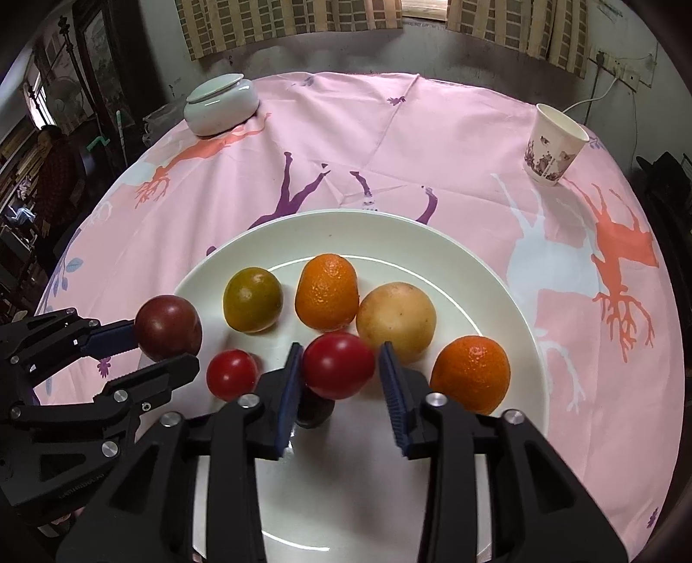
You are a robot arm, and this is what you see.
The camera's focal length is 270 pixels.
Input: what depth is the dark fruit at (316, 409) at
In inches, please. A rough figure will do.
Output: Approximately 5 in
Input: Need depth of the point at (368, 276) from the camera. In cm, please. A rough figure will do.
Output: Approximately 18 cm
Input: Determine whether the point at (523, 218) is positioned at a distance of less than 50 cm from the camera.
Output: Yes
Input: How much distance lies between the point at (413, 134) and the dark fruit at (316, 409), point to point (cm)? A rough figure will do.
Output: Approximately 32 cm
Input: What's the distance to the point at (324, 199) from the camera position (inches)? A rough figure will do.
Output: Approximately 9 in
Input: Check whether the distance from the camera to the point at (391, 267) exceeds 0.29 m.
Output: No
